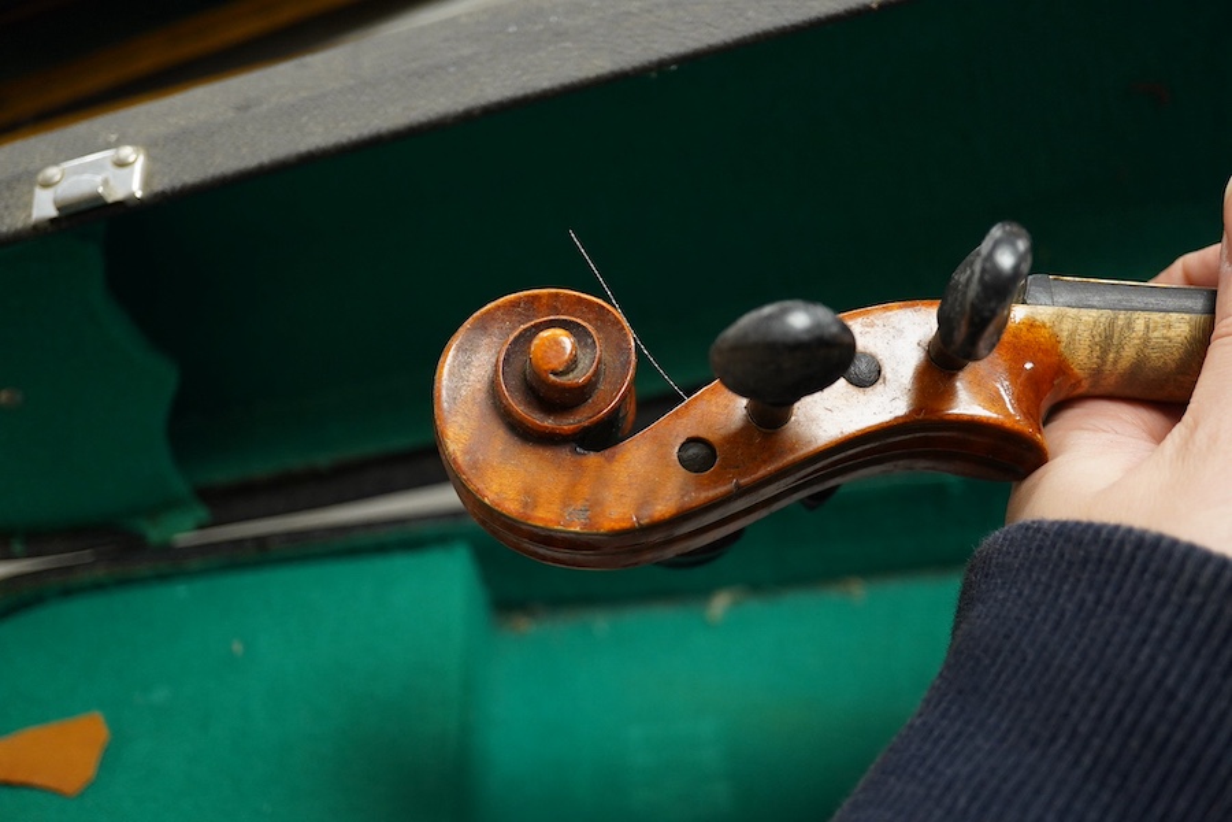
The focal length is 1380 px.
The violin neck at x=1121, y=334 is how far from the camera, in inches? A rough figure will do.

11 inches from the camera.

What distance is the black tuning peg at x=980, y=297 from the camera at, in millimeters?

Somewhere near 245 millimeters.

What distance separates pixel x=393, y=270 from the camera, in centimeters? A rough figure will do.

Maybe 40 centimeters.

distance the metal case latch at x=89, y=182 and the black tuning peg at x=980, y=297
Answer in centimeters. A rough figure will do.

Just about 20 centimeters.

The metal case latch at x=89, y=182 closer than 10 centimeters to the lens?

No.

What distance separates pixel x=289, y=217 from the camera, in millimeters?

Looks like 385 millimeters.

